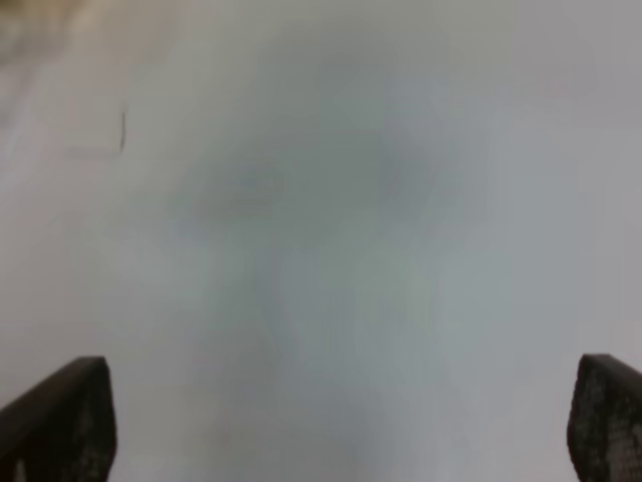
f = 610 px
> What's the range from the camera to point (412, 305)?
0.39 m
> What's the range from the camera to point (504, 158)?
0.44 m
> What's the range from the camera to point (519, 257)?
0.41 m
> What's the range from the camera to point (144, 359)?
0.37 m
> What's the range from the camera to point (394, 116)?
0.45 m
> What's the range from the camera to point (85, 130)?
0.44 m
